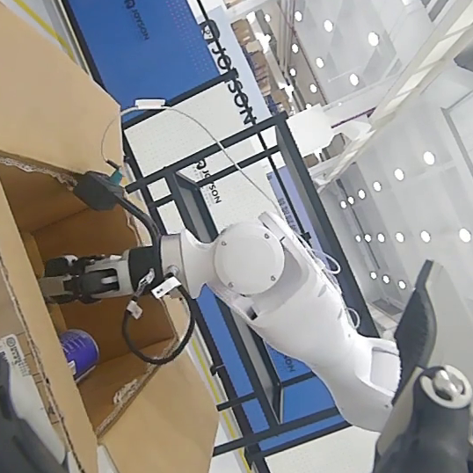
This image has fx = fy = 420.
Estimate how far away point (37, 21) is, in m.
2.901
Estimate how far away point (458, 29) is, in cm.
428.6
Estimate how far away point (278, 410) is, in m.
1.249
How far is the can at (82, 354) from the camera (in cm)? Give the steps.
Real size ≈ 5.7 cm
Endpoints: (72, 329), (89, 371)
Apparent size = √((89 − 72)² + (371 − 329)²) = 45 px
Distance = focal length × real size ÷ apparent size = 420 × 5.7 ÷ 45 = 53.2 cm
